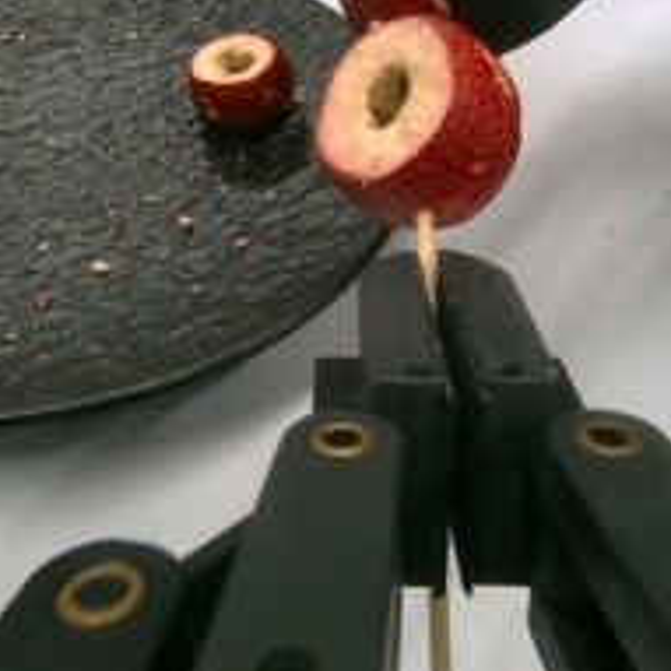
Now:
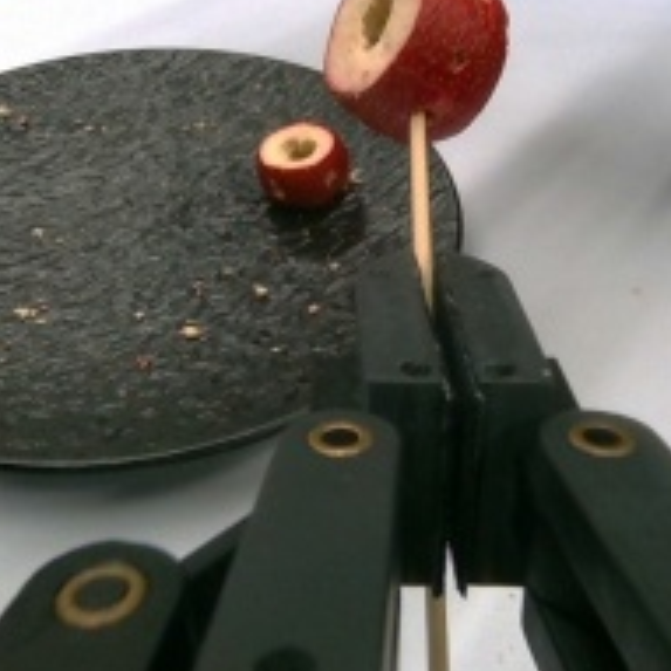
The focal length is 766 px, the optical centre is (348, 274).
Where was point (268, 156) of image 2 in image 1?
[201, 69]
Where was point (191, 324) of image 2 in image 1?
[102, 258]
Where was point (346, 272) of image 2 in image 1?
[283, 202]
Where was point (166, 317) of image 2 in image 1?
[76, 250]
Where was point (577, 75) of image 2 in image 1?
out of view
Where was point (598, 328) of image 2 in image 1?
[564, 271]
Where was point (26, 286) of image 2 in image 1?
out of view
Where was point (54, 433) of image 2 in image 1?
out of view
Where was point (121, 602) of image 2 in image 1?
on the gripper
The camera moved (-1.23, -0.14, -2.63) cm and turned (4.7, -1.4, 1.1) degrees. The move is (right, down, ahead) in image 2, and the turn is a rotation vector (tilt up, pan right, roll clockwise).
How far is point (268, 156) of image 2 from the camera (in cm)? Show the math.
In image 1: (201, 69)
Lens distortion: small
With the camera's turn undone = (201, 69) rotated by (-4.7, 1.4, -1.1) degrees = (220, 138)
Parallax in x = 220 - 268 = -48 px
Pixels from centre = 220 - 348 = -128 px
Depth = (focal length · move right - pixels from centre · move ahead) / parallax = (766 · (-1.23) - (-128) · (-2.63)) / (-48) = (-942.18 - 336.64) / (-48) = -1278.82 / (-48) = 26.6 cm
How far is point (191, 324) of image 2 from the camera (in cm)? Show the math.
In image 1: (102, 258)
Lens distortion: small
With the camera's turn undone = (102, 258) rotated by (-4.7, 1.4, -1.1) degrees = (122, 325)
Parallax in x = 122 - 191 = -69 px
Pixels from centre = 122 - 348 = -226 px
Depth = (focal length · move right - pixels from centre · move ahead) / parallax = (766 · (-1.23) - (-226) · (-2.63)) / (-69) = (-942.18 - 594.38) / (-69) = -1536.56 / (-69) = 22.3 cm
